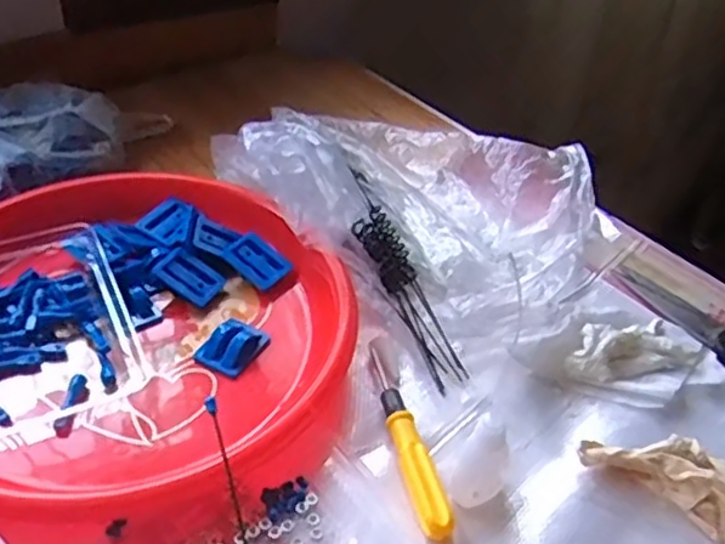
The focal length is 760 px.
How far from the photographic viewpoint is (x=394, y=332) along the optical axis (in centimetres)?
53.3

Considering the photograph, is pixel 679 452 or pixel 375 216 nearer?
pixel 679 452

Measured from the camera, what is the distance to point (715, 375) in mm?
520

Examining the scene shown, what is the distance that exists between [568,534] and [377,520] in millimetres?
106

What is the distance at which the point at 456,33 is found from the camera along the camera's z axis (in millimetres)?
1112

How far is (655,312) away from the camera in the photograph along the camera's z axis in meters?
0.566

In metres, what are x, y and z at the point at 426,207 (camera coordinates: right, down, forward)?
(0.049, -0.049, 0.581)

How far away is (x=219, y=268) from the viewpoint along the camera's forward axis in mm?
562

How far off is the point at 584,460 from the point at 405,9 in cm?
82.5

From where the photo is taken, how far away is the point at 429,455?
44.6cm

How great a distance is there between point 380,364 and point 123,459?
0.566 feet

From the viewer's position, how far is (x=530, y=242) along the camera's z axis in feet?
1.766

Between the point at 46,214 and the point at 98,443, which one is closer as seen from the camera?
the point at 98,443

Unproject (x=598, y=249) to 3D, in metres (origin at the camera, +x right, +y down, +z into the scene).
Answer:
(0.194, -0.019, 0.628)

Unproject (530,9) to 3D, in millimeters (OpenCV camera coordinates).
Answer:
(250, -393, 1139)

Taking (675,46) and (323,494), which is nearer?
(323,494)

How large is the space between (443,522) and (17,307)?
0.315 m

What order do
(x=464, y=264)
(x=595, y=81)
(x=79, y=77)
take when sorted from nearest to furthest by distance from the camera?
(x=464, y=264), (x=79, y=77), (x=595, y=81)

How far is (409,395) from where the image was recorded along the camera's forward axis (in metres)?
0.496

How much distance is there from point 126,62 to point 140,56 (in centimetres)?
1.5

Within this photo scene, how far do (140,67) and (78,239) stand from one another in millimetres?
287

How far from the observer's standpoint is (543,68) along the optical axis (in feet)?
3.839

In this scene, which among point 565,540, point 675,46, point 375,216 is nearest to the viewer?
point 565,540
